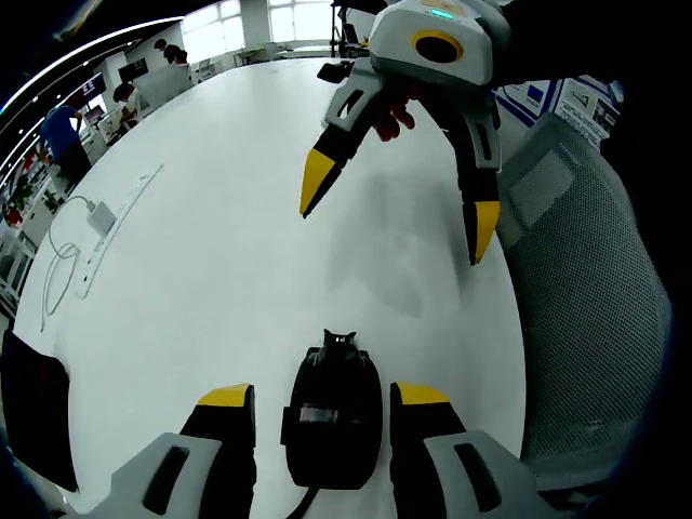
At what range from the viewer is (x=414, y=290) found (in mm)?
208

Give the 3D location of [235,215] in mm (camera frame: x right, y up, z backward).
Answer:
(-118, 70, -255)

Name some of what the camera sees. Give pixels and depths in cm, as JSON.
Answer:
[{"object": "black tape measure", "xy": [332, 434], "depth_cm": 8.1}, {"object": "white bench", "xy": [217, 270], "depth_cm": 21.8}]

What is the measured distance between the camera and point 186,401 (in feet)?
0.50

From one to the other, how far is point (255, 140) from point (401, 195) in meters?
0.28

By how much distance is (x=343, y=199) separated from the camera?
0.873 feet

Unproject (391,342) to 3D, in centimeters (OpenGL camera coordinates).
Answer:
(5.0, -5.8, -18.4)

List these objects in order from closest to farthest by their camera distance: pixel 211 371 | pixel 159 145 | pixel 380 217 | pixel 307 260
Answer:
pixel 211 371 → pixel 307 260 → pixel 380 217 → pixel 159 145

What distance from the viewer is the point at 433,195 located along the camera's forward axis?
276mm

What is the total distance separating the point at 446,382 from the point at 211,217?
0.31 m

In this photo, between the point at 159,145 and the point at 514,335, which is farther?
the point at 159,145

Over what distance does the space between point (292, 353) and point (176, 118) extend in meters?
0.83

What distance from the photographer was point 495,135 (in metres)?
0.10

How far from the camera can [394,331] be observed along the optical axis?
189 millimetres

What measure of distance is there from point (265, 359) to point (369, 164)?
0.29m

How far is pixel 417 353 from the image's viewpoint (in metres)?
0.18

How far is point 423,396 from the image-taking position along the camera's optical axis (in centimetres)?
8.0

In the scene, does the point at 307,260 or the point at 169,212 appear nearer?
the point at 307,260
